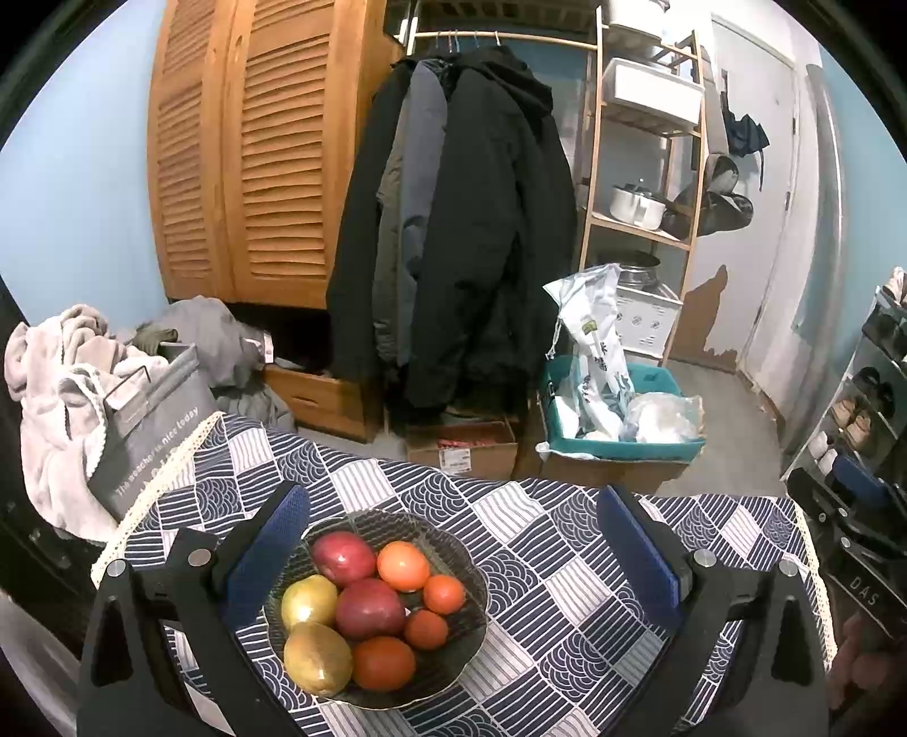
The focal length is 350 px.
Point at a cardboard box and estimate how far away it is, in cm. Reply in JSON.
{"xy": [477, 449], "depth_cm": 82.9}
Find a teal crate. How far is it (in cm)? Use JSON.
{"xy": [647, 380], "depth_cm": 79.4}
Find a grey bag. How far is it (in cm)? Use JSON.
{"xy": [162, 415], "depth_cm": 43.5}
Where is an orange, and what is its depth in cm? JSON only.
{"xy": [426, 630], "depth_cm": 28.4}
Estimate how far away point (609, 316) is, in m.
0.682
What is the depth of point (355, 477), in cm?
46.3
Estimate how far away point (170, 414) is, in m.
0.455
